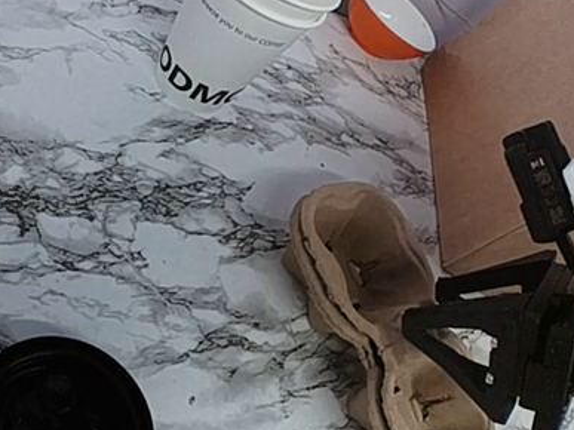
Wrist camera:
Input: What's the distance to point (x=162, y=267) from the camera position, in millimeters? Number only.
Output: 286
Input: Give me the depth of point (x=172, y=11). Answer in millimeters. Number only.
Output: 402
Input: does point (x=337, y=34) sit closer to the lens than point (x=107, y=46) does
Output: no
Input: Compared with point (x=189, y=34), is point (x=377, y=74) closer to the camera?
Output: no
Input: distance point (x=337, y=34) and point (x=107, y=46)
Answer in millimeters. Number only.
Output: 285
